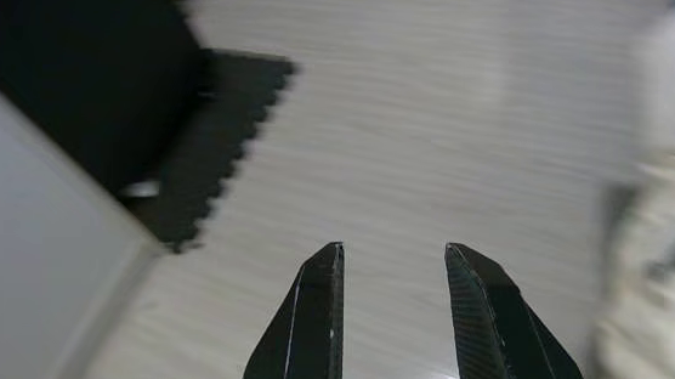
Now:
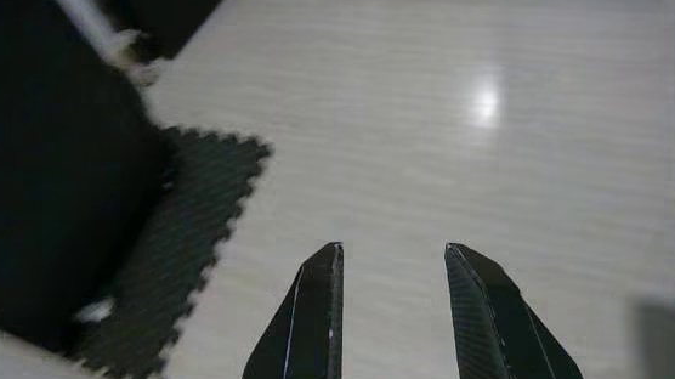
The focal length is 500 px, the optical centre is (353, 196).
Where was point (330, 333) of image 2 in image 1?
on the gripper
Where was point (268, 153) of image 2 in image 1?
[295, 71]
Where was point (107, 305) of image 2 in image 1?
[154, 186]
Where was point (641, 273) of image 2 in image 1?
[615, 167]
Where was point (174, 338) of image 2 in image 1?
[206, 212]
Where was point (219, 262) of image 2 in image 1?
[246, 156]
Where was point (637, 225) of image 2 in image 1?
[616, 128]
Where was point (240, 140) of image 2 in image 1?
[270, 60]
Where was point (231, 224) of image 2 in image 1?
[258, 125]
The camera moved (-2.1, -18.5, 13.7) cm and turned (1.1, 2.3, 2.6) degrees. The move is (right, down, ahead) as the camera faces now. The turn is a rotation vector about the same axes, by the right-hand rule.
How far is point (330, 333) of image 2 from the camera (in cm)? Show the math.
Same point in image 1: it moves with the camera, so can't triangulate
Depth ≈ 7.9 cm
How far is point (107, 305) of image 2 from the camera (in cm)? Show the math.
Same point in image 1: (154, 186)
Lens distortion: small
Corrected for the turn = (154, 186) rotated by (-1.1, -2.3, -2.6) degrees = (130, 205)
Parallax in y = 205 - 305 = -100 px
Pixels from centre = 205 - 196 = 9 px
Depth = (focal length · move down - pixels from centre · move ahead) / parallax = (500 · (-18.5) - 9 · 13.7) / (-100) = (-9250 - 123.3) / (-100) = -9373.3 / (-100) = 93.7 cm
